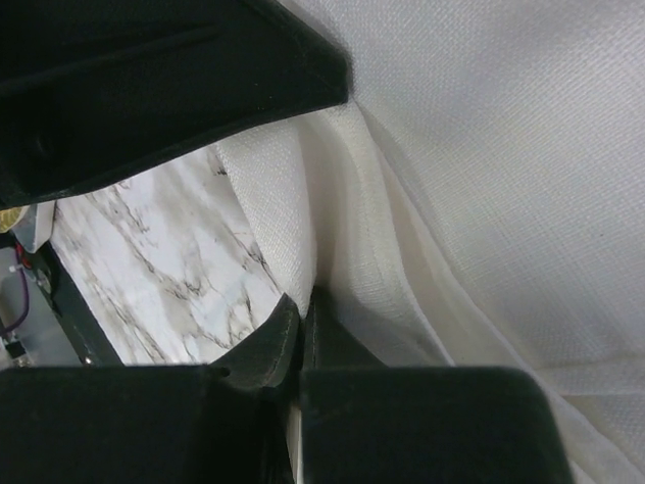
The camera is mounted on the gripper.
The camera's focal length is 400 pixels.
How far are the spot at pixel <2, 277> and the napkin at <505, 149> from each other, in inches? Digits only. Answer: 30.3
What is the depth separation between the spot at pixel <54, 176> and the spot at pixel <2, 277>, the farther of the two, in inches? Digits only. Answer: 21.4
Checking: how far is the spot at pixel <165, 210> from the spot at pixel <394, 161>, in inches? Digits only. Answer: 5.8
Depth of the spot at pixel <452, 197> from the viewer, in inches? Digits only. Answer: 4.2
